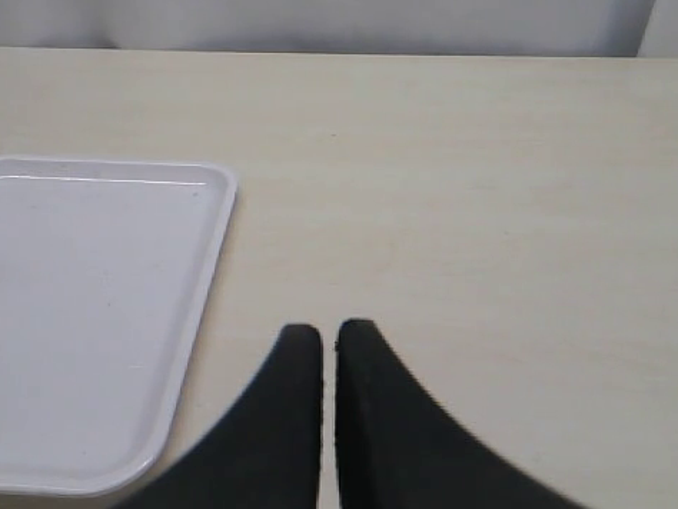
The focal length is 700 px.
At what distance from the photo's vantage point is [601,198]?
47.8 centimetres

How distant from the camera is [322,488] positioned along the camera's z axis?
312 mm

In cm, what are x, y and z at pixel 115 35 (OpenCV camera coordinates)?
(-21.3, -20.9, 65.3)

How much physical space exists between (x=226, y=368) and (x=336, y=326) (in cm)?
6.2

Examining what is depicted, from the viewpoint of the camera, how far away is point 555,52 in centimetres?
65.0

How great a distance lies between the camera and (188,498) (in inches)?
2.58

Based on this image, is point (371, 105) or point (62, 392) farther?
point (371, 105)

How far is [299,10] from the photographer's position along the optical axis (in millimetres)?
630

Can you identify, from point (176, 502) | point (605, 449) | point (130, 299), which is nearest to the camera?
point (176, 502)

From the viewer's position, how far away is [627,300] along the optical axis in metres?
0.401

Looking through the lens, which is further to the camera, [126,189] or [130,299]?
[126,189]

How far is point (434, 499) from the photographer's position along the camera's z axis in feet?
0.217

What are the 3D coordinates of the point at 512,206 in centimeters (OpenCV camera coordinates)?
(11.4, -3.2, 46.9)

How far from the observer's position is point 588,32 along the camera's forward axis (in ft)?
2.087

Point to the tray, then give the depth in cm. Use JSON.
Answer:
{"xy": [35, 309], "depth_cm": 38.5}

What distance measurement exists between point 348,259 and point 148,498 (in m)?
0.358

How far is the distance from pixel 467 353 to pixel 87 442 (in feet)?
0.617

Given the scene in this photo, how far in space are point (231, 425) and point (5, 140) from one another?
51.4 centimetres
